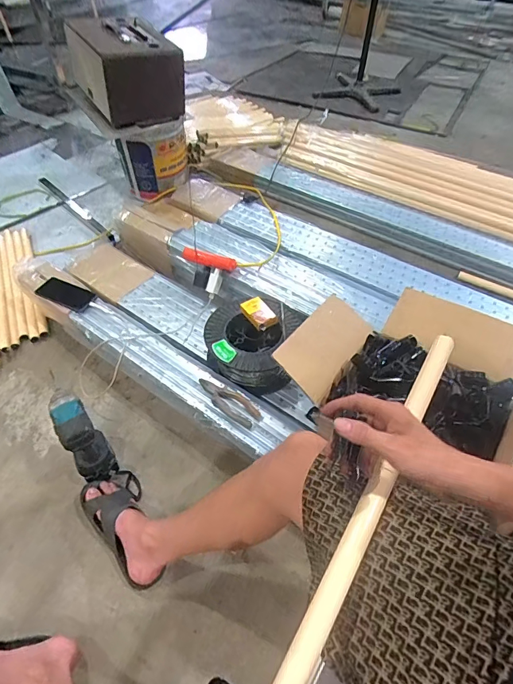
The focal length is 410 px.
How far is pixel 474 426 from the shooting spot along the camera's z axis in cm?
77.2

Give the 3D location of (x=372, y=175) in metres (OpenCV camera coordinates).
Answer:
(0.449, -0.645, 1.597)

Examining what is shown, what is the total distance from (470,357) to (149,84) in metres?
1.267

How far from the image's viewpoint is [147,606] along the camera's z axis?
2.593ft

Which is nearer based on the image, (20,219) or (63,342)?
(63,342)

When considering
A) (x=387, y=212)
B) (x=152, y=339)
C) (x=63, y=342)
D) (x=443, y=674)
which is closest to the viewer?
(x=443, y=674)

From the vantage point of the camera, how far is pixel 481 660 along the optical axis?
13.87 inches

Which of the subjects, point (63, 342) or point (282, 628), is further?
point (63, 342)

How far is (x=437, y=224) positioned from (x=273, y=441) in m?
1.057

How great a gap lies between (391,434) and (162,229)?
1.087m

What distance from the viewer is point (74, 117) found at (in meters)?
2.198

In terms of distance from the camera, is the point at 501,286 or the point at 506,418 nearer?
the point at 506,418

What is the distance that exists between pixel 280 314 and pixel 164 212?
748 millimetres

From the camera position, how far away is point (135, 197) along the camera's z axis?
1.671 m

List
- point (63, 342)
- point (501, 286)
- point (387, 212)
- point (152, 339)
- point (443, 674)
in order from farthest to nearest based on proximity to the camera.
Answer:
point (387, 212)
point (501, 286)
point (63, 342)
point (152, 339)
point (443, 674)

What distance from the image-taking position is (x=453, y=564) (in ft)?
1.359

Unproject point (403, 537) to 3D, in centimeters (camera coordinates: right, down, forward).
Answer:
(15.8, 21.0, 44.2)

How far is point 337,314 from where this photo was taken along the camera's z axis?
36.92 inches

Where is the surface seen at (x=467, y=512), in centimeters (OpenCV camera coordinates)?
(24.2, 19.5, 47.1)

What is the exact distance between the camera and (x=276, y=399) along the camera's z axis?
3.266ft

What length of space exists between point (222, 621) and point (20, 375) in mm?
815

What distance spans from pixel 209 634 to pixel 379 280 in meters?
1.011

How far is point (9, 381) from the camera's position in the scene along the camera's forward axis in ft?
3.674
